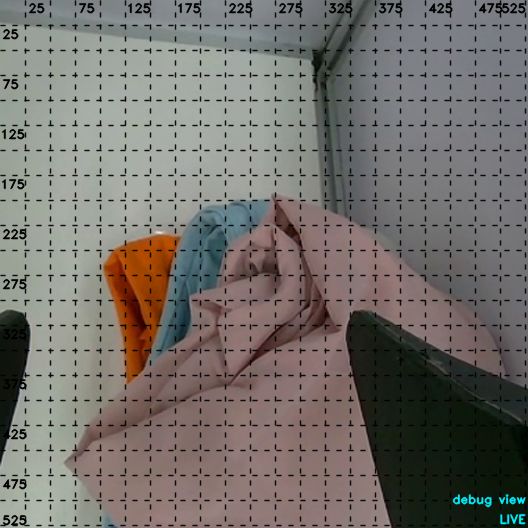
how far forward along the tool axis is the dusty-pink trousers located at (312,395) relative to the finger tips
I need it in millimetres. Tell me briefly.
Close to 40mm.
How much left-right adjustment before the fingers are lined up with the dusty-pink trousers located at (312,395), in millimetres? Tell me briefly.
About 61mm right, I think.
